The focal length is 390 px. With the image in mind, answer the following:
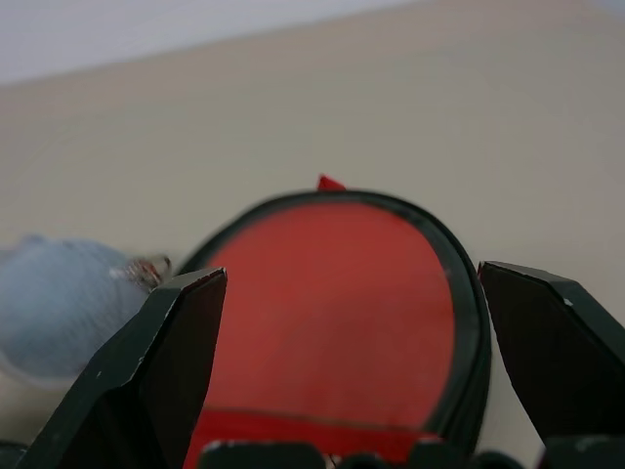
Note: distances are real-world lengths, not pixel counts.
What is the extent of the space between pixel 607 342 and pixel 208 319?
0.076 meters

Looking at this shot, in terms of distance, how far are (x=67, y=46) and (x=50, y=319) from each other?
578 mm

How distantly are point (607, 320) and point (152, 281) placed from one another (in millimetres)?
204

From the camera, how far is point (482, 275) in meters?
0.103

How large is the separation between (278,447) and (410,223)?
17.0cm

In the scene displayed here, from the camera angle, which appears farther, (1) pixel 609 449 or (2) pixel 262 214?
(2) pixel 262 214

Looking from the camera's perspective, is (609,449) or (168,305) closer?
(609,449)

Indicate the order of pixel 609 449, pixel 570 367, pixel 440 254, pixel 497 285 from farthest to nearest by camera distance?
pixel 440 254
pixel 497 285
pixel 570 367
pixel 609 449

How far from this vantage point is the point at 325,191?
25.6 cm

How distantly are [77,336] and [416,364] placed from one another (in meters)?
0.149

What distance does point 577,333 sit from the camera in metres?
0.067

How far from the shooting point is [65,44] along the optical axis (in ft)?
1.896

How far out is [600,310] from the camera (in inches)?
2.71

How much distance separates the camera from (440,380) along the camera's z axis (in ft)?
0.475

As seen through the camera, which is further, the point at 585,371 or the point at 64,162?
the point at 64,162

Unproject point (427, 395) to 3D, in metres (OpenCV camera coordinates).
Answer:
(0.045, 0.060, 0.142)

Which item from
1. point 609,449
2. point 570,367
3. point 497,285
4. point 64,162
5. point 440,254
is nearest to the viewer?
point 609,449

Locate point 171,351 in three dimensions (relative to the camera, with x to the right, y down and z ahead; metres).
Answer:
(-0.024, 0.021, 0.068)

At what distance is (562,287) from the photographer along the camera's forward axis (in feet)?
0.245

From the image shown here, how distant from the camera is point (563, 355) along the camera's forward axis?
0.070 m

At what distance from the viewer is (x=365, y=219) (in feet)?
0.712

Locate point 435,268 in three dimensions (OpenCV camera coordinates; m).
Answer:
(0.060, 0.016, 0.181)
